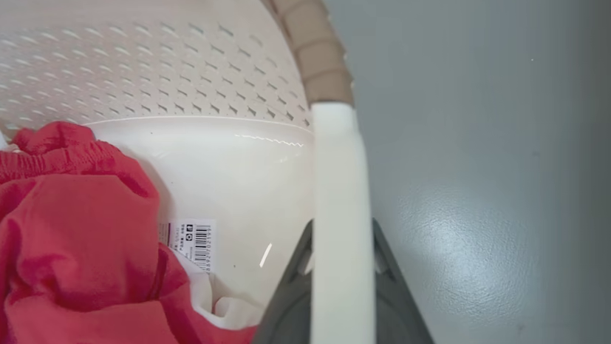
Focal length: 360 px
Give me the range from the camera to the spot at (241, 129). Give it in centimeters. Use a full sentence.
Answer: The depth of the spot at (241, 129) is 22.2cm.
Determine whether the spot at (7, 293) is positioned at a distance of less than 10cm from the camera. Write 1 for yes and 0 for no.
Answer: 0
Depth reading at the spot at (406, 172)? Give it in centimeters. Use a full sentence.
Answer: The camera depth at the spot at (406, 172) is 21.1cm.
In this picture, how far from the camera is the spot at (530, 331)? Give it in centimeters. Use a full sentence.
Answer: The camera is separated from the spot at (530, 331) by 18.3cm.
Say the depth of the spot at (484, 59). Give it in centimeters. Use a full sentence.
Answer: The z-distance from the camera to the spot at (484, 59) is 21.0cm.
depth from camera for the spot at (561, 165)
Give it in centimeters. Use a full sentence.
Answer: The distance between the lens and the spot at (561, 165) is 19.1cm.
